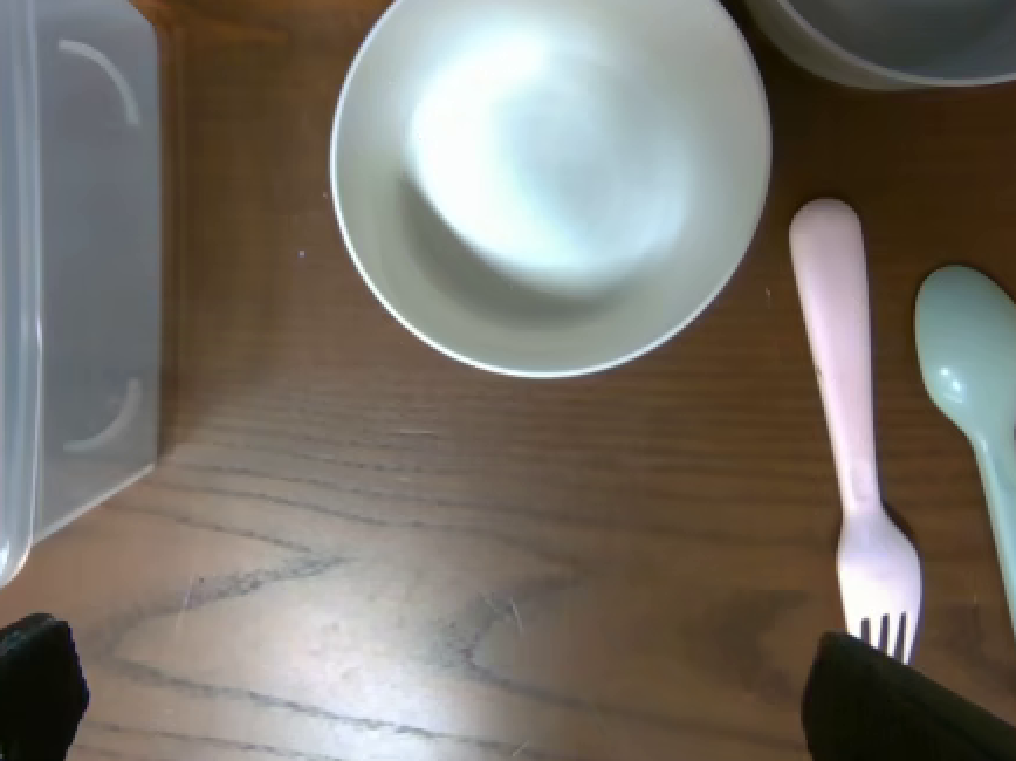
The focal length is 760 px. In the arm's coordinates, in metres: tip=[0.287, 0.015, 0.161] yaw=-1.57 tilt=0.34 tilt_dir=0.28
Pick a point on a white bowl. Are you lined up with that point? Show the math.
White bowl: pixel (548, 155)
Where the gripper would land: (482, 461)
Gap right in the picture ≈ 0.021 m
Gap up in the picture ≈ 0.102 m
Picture right, in the arm's axes = (cos(yaw), sin(yaw)) = (cos(-1.57), sin(-1.57)) = (0.001, -1.000)
Picture up, in the arm's axes = (-sin(yaw), cos(yaw)) = (1.000, 0.001)
Move = gap right × picture right + gap up × picture up = 0.021 × (0.001, -1.000) + 0.102 × (1.000, 0.001) = (0.102, -0.021) m
Goal = tip + move = (0.287, 0.015) + (0.102, -0.021) = (0.389, -0.006) m
Length of the move = √(0.102² + (-0.021)²) = 0.104 m
Lined up (within 0.02 m)? 0.104 ≥ 0.02, so no
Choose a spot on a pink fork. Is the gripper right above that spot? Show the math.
Pink fork: pixel (876, 553)
Where the gripper would land: (482, 461)
Gap right in the picture ≈ 0.131 m
Gap up in the picture ≈ -0.028 m
Picture right, in the arm's axes = (cos(yaw), sin(yaw)) = (cos(-1.57), sin(-1.57)) = (0.001, -1.000)
Picture up, in the arm's axes = (-sin(yaw), cos(yaw)) = (1.000, 0.001)
Move = gap right × picture right + gap up × picture up = 0.131 × (0.001, -1.000) + (-0.028) × (1.000, 0.001) = (-0.028, -0.131) m
Goal = tip + move = (0.287, 0.015) + (-0.028, -0.131) = (0.259, -0.116) m
Length of the move = √((-0.028)² + (-0.131)²) = 0.134 m
Lined up (within 0.02 m)? 0.134 ≥ 0.02, so no
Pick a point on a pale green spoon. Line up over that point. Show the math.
Pale green spoon: pixel (977, 343)
Where the gripper would land: (482, 461)
Gap right in the picture ≈ 0.155 m
Gap up in the picture ≈ 0.042 m
Picture right, in the arm's axes = (cos(yaw), sin(yaw)) = (cos(-1.57), sin(-1.57)) = (0.001, -1.000)
Picture up, in the arm's axes = (-sin(yaw), cos(yaw)) = (1.000, 0.001)
Move = gap right × picture right + gap up × picture up = 0.155 × (0.001, -1.000) + 0.042 × (1.000, 0.001) = (0.042, -0.155) m
Goal = tip + move = (0.287, 0.015) + (0.042, -0.155) = (0.329, -0.140) m
Length of the move = √(0.042² + (-0.155)²) = 0.161 m
Lined up before the move (within 0.02 m)? 0.161 ≥ 0.02, so no
